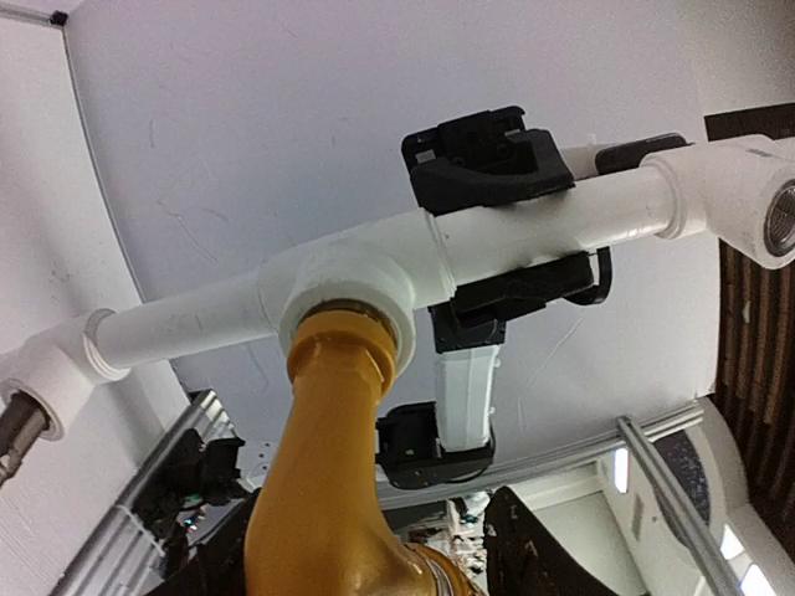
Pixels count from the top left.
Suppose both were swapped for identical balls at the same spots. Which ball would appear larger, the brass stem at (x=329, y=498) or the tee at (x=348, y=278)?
the brass stem
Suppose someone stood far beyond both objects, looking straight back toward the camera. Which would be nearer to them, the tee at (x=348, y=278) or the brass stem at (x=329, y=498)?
the tee
